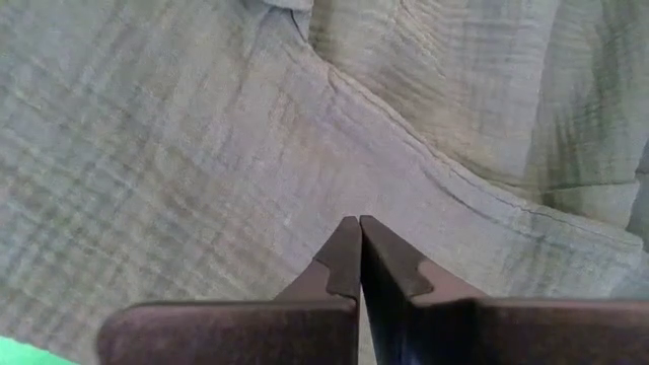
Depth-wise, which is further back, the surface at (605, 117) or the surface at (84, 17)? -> The surface at (605, 117)
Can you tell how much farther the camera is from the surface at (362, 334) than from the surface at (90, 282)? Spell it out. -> Four centimetres
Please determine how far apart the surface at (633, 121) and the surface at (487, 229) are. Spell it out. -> Ten centimetres
